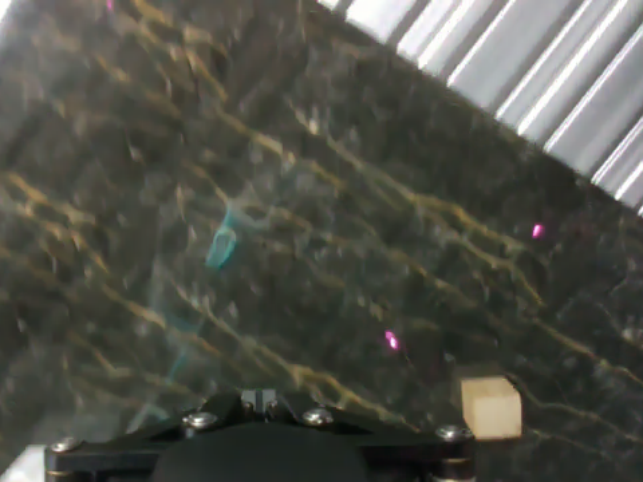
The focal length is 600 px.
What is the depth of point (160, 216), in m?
0.38
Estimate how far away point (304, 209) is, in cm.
37.1
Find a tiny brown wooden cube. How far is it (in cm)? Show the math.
Pixel: (492, 405)
Edge pixels: (489, 377), (494, 440)
Span in pixels = √((494 − 489)² + (440 − 377)²) = 63 px
Real span ≈ 4.0 cm
Distance = focal length × real span ÷ span in pixels = 600 × 4.0 ÷ 63 = 38.1 cm
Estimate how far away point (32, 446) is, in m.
0.43
